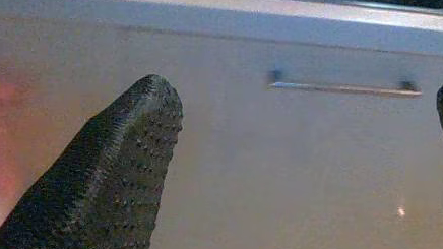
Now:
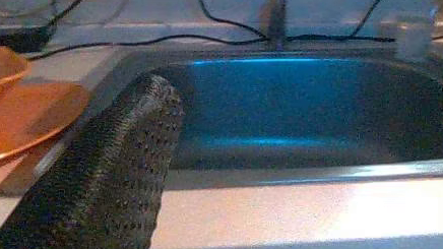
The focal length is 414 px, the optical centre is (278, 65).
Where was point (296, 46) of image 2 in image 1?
out of view
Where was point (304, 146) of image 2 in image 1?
hidden
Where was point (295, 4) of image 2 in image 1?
out of view
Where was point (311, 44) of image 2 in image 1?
out of view
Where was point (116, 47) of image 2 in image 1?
out of view
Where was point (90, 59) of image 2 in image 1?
out of view
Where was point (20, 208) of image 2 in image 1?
on the gripper
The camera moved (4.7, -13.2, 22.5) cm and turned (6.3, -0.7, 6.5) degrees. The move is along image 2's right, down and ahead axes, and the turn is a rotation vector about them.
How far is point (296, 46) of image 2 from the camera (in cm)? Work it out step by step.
In image 1: out of view, so can't triangulate
Depth ≈ 74.8 cm
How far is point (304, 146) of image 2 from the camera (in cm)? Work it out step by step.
In image 1: hidden, so can't triangulate
Depth ≈ 72.1 cm
